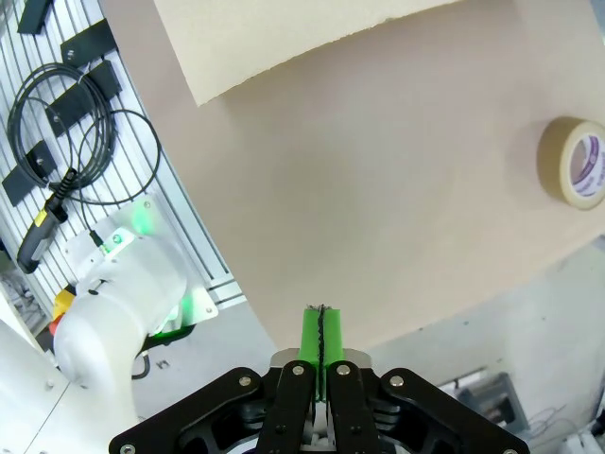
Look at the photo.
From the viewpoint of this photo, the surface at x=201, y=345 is 153 centimeters away.
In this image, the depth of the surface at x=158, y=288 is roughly 47 centimeters.
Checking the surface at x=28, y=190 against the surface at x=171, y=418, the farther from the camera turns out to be the surface at x=28, y=190.
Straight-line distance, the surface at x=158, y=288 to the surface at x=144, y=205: 14 centimeters.
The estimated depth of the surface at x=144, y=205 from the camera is 52 centimeters.
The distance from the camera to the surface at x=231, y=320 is 148 centimeters.
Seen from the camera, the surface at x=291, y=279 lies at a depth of 41 centimeters.
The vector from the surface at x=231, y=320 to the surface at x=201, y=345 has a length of 23 centimeters.
